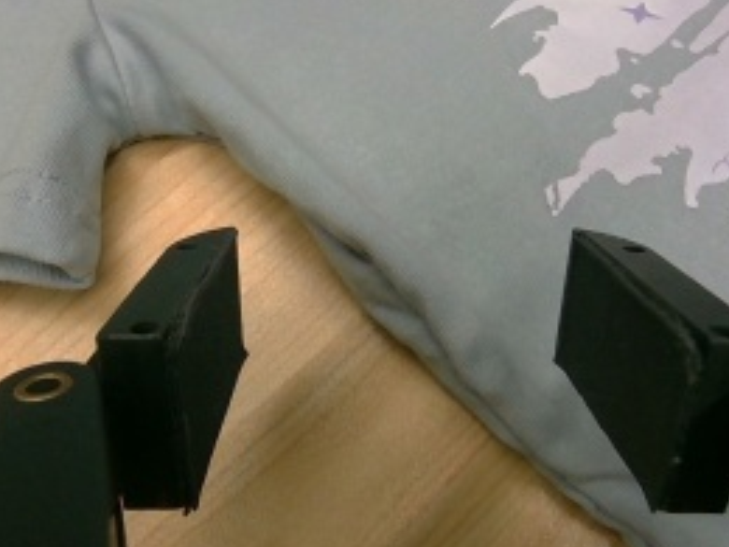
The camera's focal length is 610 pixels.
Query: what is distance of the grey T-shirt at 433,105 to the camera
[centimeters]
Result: 15.0cm
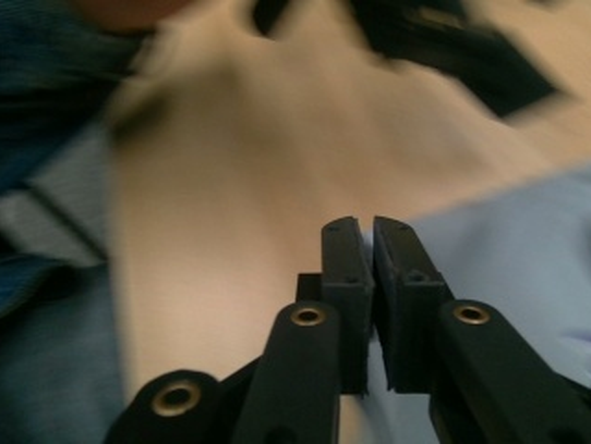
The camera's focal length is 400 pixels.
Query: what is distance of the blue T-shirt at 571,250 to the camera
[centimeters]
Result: 18.5cm
